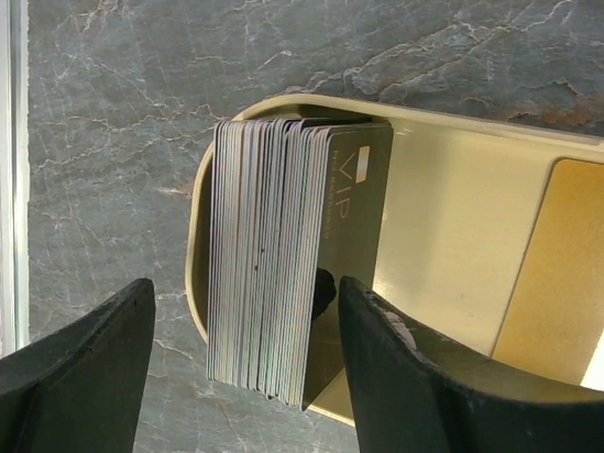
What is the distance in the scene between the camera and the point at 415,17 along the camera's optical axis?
0.165m

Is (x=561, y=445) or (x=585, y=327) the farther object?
(x=585, y=327)

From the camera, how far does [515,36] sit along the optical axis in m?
0.158

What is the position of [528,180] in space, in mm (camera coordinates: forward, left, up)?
(162, -72, 15)

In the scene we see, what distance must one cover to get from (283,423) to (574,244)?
0.142 metres

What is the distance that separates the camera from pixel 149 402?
0.815ft

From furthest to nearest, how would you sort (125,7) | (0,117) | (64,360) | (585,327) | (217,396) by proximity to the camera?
(0,117)
(217,396)
(125,7)
(585,327)
(64,360)

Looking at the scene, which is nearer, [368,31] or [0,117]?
[368,31]

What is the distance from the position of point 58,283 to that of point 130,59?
0.425ft

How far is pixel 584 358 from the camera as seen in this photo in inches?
6.66

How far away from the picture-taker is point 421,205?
6.90 inches

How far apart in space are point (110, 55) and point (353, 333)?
166mm

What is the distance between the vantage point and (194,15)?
7.48 inches

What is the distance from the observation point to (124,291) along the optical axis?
125 millimetres

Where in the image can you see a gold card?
[592,262]

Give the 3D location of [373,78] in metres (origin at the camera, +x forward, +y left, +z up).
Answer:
(0.174, -0.025, 0.053)

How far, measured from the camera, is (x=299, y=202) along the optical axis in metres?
0.132

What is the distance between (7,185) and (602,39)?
32.4 cm
